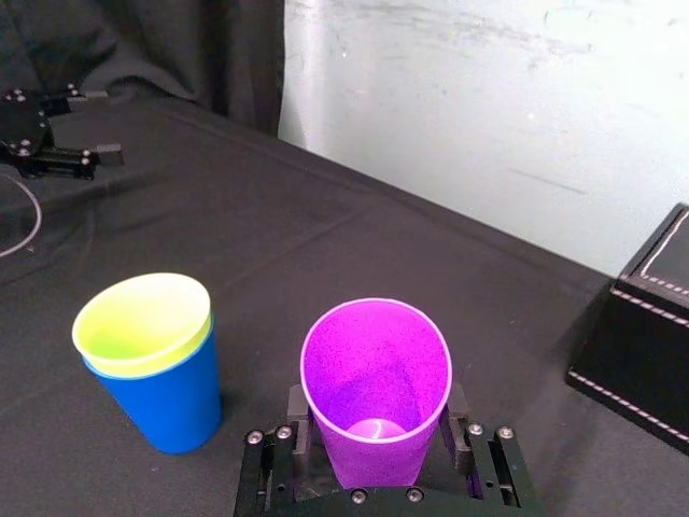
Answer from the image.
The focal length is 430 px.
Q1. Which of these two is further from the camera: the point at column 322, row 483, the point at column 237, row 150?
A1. The point at column 237, row 150

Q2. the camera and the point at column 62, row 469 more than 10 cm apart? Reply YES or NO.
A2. YES

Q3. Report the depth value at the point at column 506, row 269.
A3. ~39.9 cm

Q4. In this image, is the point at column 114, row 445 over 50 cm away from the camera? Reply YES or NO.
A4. NO

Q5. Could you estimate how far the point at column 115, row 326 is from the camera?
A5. ~22.7 cm

